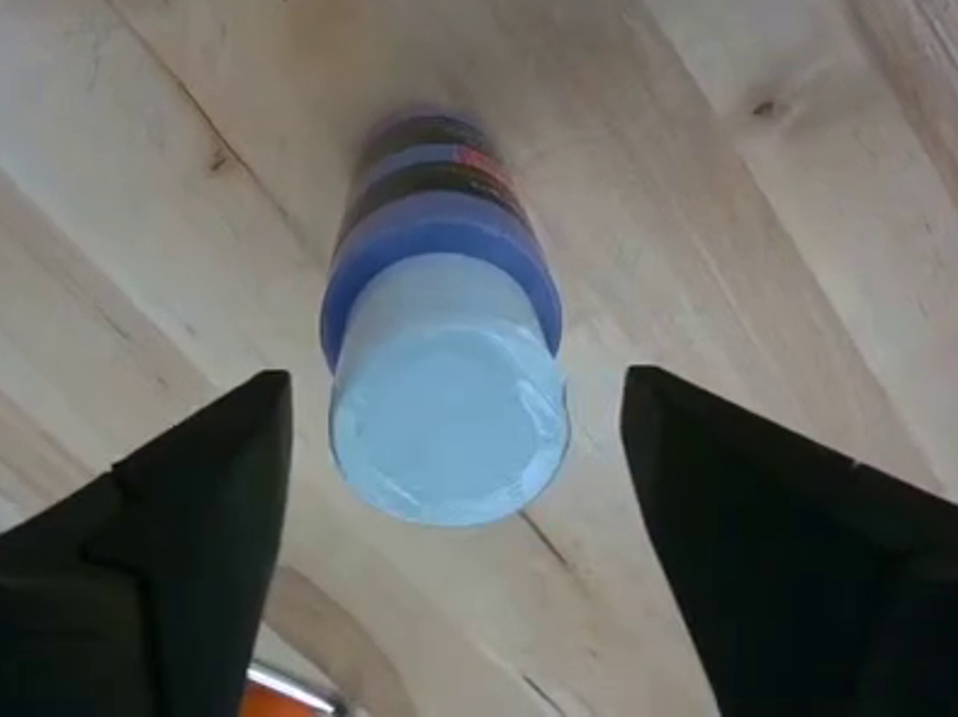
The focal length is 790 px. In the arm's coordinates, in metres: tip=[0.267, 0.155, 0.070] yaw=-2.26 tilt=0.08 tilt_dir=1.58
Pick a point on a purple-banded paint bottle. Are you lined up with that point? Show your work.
Purple-banded paint bottle: at (443, 368)
Spot straight below the gripper: (478, 408)
Gap right in the image ≈ -0.005 m
Gap up in the image ≈ 0.017 m
Image right, in the arm's axes = (cos(yaw), sin(yaw)) = (cos(-2.26), sin(-2.26)) = (-0.636, -0.772)
Image up, in the arm's axes = (-sin(yaw), cos(yaw)) = (0.772, -0.636)
Move = gap right × image right + gap up × image up = -0.005 × (-0.636, -0.772) + 0.017 × (0.772, -0.636) = (0.016, -0.007) m
New position = tip + move = (0.267, 0.155) + (0.016, -0.007) = (0.283, 0.148) m
Distance to move = √(0.016² + (-0.007)²) = 0.017 m
Lined up (within 0.02 m)? 0.017 < 0.02, so yes
